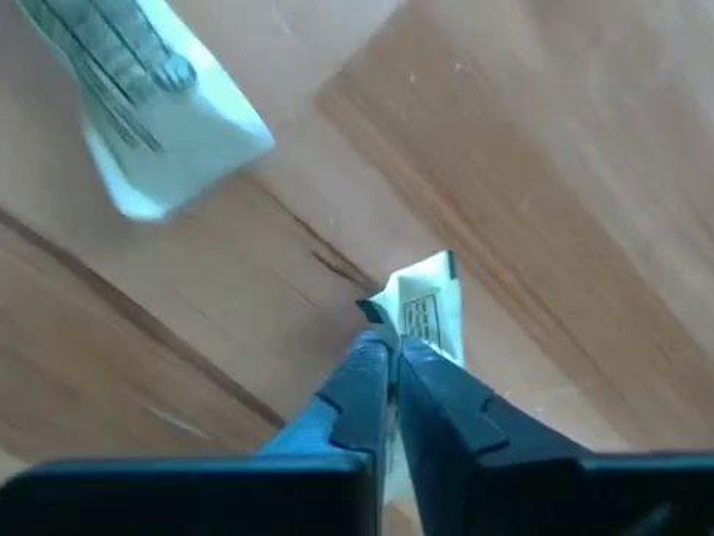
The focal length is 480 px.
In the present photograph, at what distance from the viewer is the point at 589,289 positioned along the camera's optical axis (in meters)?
0.126

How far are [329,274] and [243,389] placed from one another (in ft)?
0.109

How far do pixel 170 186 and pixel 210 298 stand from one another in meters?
0.025

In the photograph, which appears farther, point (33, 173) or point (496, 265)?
point (496, 265)

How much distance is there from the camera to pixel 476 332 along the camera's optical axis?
4.80 inches

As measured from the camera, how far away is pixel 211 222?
10.3 cm

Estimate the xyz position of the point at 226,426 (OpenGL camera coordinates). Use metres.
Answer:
(-0.031, -0.037, -0.113)

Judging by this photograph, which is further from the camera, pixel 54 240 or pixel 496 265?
pixel 496 265

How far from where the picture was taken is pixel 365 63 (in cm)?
10.2

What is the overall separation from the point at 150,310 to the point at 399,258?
5.6 centimetres

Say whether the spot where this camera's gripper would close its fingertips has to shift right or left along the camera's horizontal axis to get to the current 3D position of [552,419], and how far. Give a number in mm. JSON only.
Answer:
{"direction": "right", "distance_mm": 45}

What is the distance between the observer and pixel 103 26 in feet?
0.282

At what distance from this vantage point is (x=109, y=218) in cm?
9.8

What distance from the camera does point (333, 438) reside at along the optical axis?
0.206ft

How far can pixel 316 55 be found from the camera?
0.100 meters

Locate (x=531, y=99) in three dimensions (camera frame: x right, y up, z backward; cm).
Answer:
(4.0, 3.9, -11.2)

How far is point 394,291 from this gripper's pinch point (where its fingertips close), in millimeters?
14

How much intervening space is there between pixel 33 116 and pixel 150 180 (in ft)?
0.081

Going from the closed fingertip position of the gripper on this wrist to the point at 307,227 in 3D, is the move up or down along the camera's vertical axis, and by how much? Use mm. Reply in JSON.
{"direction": "up", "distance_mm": 28}

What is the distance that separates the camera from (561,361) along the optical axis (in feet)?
0.425

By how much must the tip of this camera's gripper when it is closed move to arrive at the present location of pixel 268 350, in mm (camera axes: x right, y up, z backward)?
(-29, 0, -2)

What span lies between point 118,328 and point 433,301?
0.229 ft

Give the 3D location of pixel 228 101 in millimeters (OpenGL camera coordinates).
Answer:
(-25, 32, -94)
